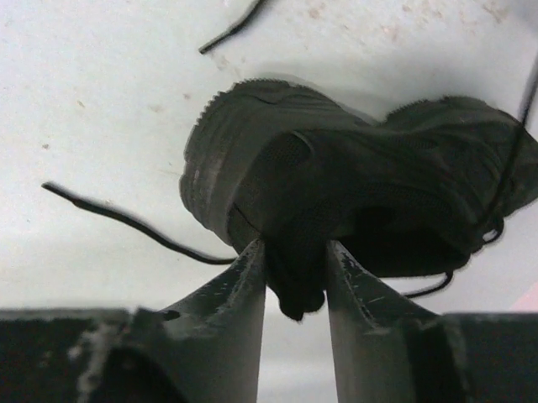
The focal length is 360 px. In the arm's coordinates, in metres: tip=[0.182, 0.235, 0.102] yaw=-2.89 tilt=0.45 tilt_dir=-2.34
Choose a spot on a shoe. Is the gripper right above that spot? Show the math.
Shoe: at (304, 176)
Going straight down, the gripper lands at: (294, 245)
Gap right in the picture ≈ 0.012 m
Gap up in the picture ≈ 0.021 m
Picture right, in the arm's axes = (cos(yaw), sin(yaw)) = (cos(-2.89), sin(-2.89)) = (-0.969, -0.249)
Picture up, in the arm's axes = (-sin(yaw), cos(yaw)) = (0.249, -0.969)
Move = gap right × picture right + gap up × picture up = 0.012 × (-0.969, -0.249) + 0.021 × (0.249, -0.969) = (-0.006, -0.023) m
Target = tip + move = (0.182, 0.235) + (-0.006, -0.023) = (0.176, 0.212) m
Distance to move = √((-0.006)² + (-0.023)²) = 0.024 m
Lined up (within 0.02 m)? 0.024 ≥ 0.02, so no
